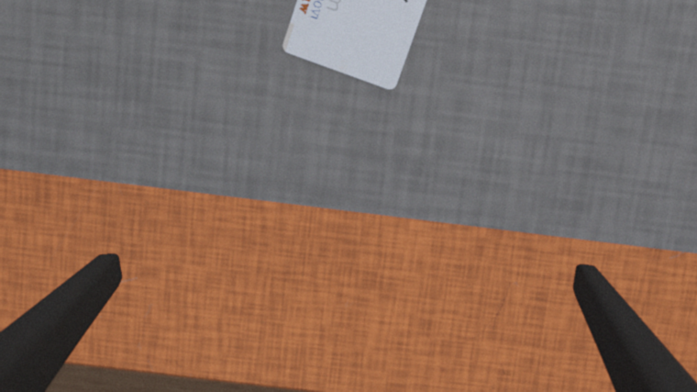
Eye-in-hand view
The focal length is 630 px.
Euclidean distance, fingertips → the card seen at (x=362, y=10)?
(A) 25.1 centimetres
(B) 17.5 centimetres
B
